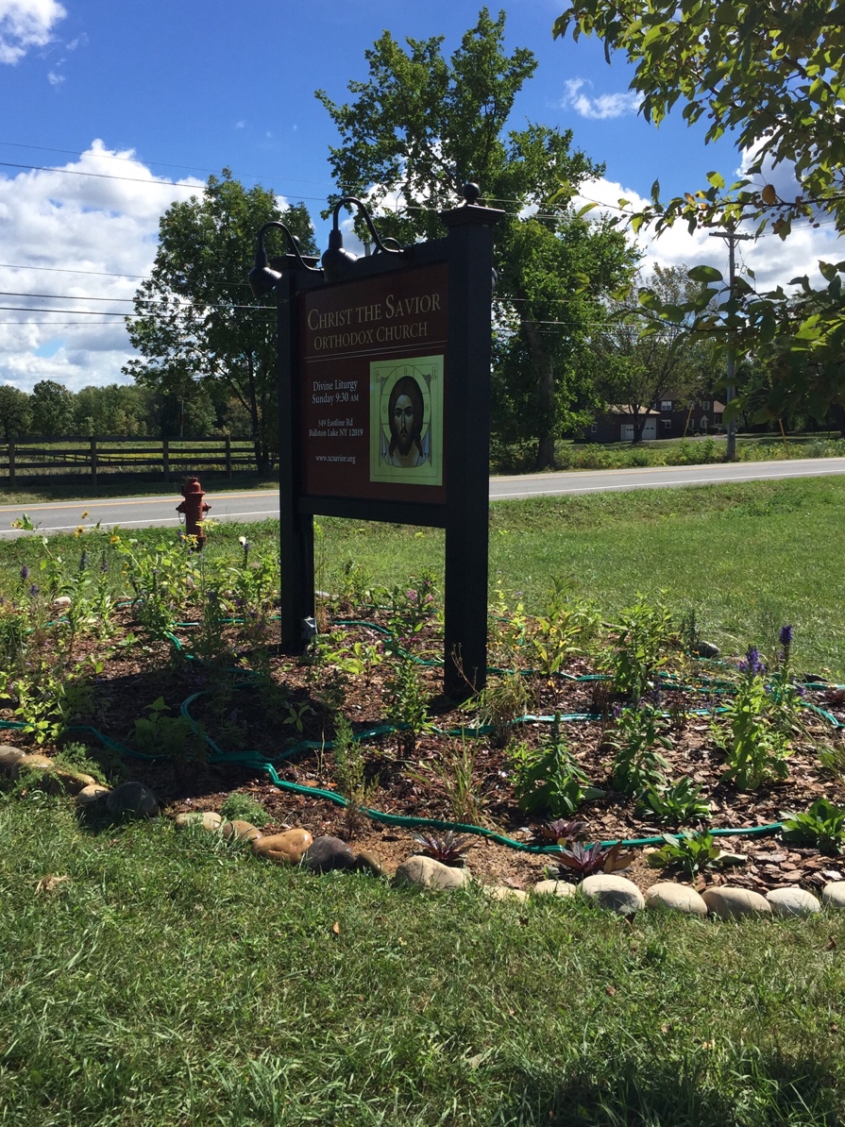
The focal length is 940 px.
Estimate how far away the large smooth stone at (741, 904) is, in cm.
325.4
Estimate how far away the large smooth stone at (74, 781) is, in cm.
427.3
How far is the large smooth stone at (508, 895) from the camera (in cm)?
330.1
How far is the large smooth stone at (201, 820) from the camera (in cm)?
385.7
